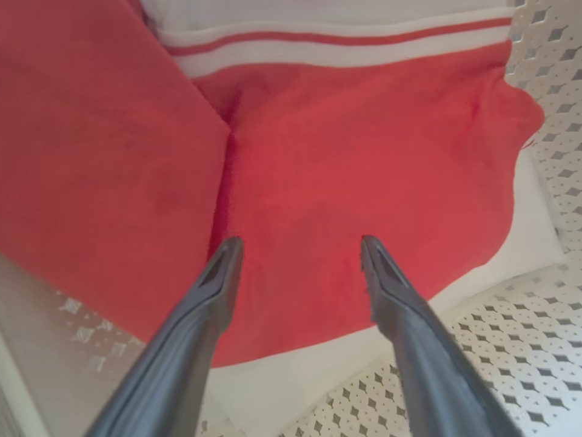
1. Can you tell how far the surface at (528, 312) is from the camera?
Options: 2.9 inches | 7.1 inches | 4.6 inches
7.1 inches
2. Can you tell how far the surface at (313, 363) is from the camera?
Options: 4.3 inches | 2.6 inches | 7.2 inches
7.2 inches
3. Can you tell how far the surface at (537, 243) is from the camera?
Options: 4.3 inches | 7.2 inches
7.2 inches
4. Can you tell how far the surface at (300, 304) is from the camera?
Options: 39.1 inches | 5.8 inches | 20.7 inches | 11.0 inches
5.8 inches
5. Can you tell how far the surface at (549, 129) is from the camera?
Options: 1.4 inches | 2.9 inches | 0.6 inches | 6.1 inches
6.1 inches
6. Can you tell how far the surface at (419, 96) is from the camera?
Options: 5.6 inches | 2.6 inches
5.6 inches
